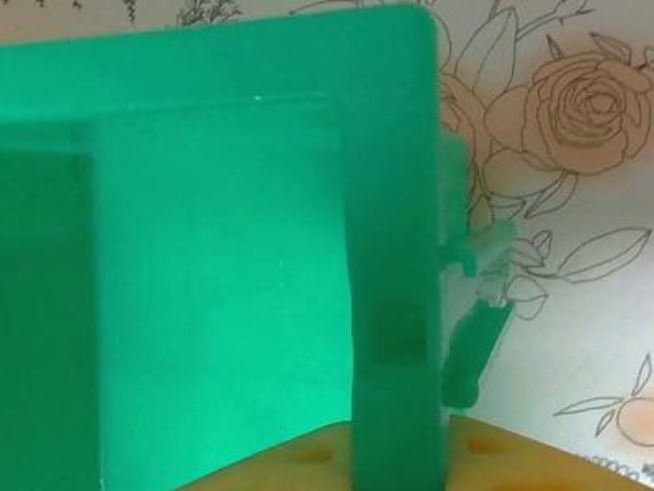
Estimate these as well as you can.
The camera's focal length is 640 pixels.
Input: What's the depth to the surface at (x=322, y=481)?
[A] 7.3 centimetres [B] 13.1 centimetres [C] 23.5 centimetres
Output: A
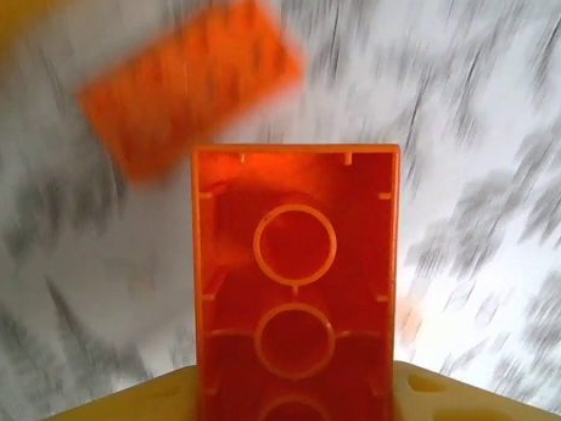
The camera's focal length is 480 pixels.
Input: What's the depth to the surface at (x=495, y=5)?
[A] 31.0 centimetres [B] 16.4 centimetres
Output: B
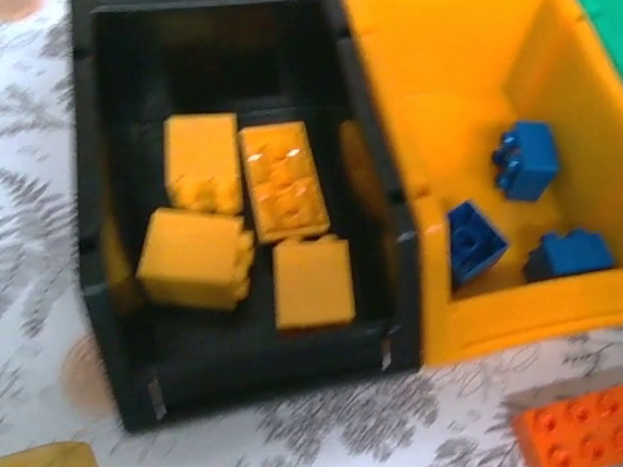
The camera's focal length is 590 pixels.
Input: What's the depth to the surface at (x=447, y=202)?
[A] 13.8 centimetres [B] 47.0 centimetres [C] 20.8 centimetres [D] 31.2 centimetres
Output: D
